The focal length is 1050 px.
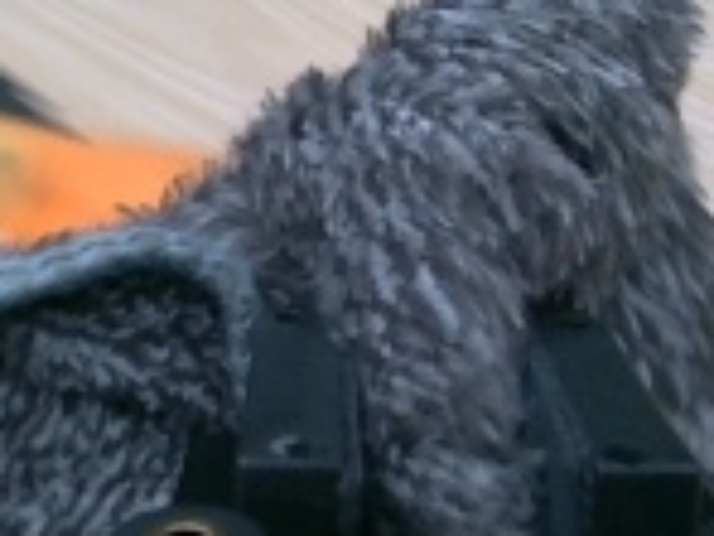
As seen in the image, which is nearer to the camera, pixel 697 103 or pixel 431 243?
pixel 431 243

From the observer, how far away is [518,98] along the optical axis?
93 millimetres

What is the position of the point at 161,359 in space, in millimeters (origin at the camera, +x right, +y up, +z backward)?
(-17, -8, -91)

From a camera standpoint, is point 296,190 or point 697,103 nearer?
point 296,190

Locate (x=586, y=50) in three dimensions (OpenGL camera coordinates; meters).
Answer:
(0.021, 0.020, -0.096)

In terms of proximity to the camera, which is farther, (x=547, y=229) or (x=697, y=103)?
(x=697, y=103)

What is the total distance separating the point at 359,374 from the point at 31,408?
29 millimetres

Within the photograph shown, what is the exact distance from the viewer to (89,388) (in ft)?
0.30

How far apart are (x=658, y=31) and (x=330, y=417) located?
4.9 centimetres

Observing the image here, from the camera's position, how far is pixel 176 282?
9.2 centimetres

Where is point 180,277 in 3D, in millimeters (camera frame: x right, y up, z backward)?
(-15, -1, -91)

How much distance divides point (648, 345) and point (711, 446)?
11 mm

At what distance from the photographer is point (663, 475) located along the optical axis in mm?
71

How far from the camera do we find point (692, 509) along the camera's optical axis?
0.07 meters

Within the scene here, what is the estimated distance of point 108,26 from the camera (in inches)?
13.67

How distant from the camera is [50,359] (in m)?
0.09

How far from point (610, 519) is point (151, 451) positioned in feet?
0.13

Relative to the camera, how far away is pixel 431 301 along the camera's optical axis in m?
0.09

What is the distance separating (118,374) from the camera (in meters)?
0.09
